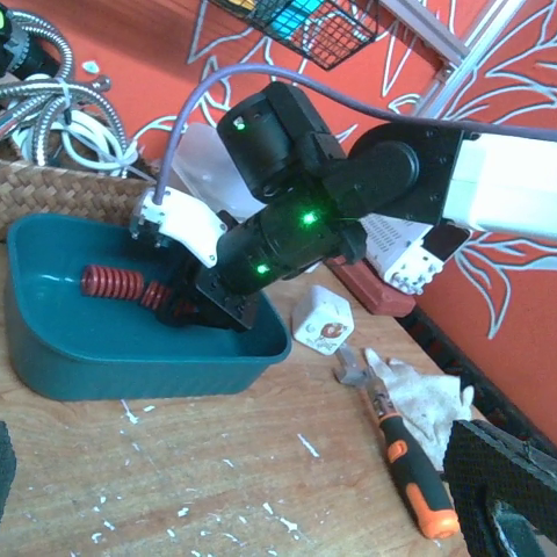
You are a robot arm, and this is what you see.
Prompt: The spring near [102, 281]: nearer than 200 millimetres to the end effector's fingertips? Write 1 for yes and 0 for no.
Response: 0

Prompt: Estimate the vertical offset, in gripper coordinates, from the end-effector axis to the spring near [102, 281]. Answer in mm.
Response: Down by 105 millimetres

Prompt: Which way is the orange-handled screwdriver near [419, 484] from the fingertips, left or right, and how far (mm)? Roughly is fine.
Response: Right by 175 millimetres

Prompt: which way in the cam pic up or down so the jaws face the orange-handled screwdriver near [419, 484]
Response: Down

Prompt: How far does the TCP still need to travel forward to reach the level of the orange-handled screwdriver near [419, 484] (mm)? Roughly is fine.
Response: 222 millimetres

